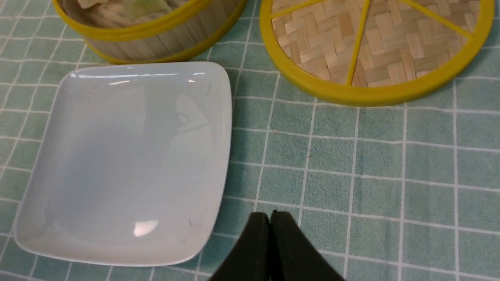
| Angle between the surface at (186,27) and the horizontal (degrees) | 89 |
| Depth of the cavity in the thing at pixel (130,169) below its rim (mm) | 19 |
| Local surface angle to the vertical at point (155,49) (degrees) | 1 |
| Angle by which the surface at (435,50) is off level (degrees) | 14 |
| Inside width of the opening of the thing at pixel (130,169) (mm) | 269 |
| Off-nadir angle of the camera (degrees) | 26 |
